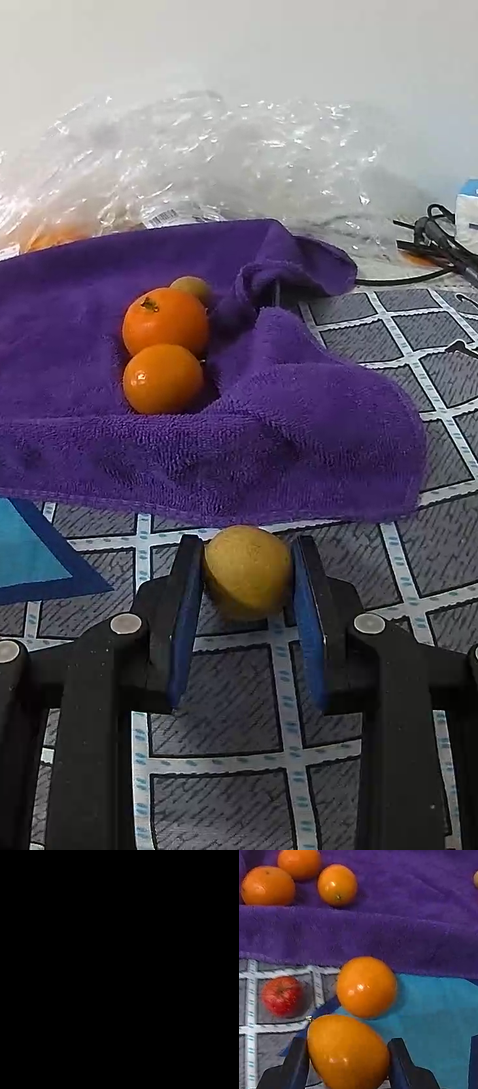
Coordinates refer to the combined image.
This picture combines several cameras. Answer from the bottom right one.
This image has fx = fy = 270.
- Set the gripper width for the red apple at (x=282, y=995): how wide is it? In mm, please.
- about 23 mm
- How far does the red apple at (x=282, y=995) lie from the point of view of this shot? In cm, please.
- about 13.9 cm
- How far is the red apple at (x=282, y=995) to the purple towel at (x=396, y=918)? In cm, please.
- about 7.8 cm
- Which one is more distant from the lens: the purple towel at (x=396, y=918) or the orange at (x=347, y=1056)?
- the purple towel
